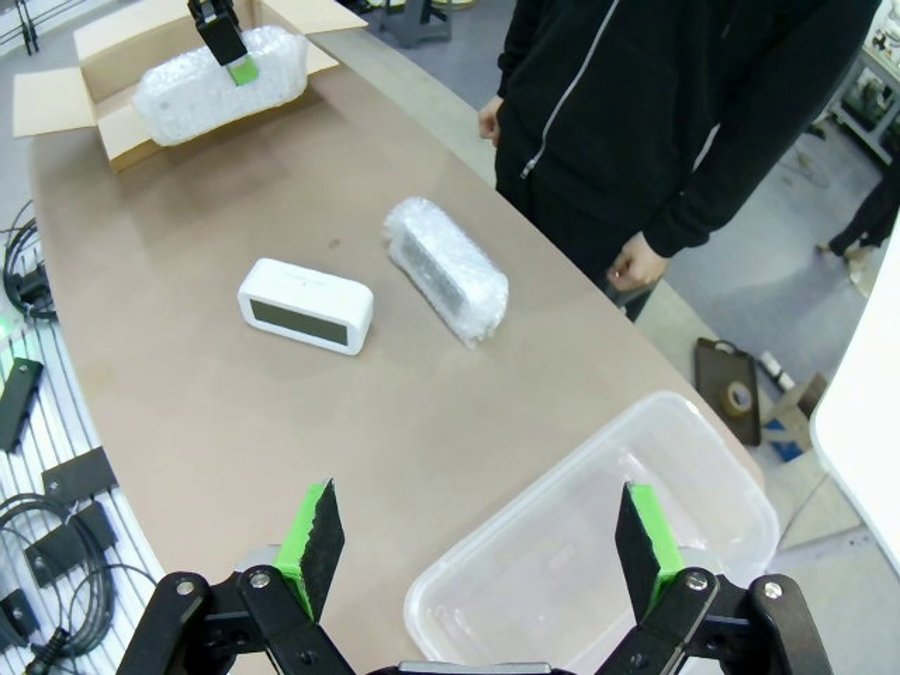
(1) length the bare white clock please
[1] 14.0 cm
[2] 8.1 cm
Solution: [1] 14.0 cm
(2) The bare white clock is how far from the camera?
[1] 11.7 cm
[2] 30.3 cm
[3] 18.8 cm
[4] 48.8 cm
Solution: [4] 48.8 cm
